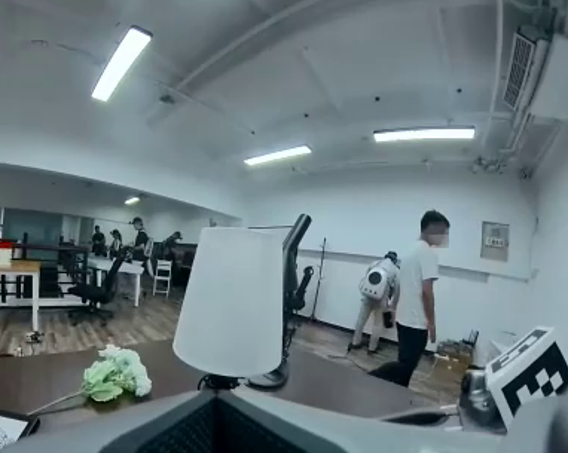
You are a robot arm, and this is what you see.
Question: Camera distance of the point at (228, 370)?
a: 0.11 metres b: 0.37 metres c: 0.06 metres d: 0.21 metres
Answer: d

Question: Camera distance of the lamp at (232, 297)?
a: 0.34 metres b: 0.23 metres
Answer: b

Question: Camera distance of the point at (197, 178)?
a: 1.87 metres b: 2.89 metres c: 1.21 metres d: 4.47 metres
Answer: d

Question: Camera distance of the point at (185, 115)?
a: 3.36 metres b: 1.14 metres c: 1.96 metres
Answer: a

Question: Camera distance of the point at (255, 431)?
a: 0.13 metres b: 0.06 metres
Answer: b

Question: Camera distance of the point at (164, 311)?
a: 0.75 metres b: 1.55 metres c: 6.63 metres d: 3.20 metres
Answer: d

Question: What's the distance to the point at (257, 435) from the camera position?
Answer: 0.06 metres.

